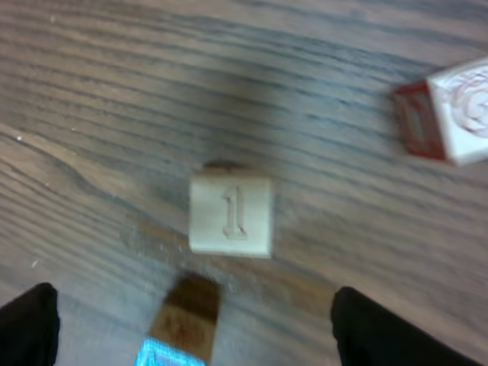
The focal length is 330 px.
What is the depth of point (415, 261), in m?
0.145
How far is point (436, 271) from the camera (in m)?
0.144
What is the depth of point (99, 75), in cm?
15.1
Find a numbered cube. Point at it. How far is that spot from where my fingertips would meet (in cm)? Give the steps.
Where the fingertips would meet: at (202, 302), depth ≈ 9.5 cm
Numbered cube: at (232, 193), depth ≈ 12.1 cm
Forward = object depth - fingertip depth = 12.1 - 9.5 = 2.6 cm
Right of the fingertips ≈ 1.1 cm
Down from the fingertips ≈ -3.0 cm
Distance = √(forward² + right² + down²) = √(2.6² + 1.1² + (-3.0)²) = 4.1 cm
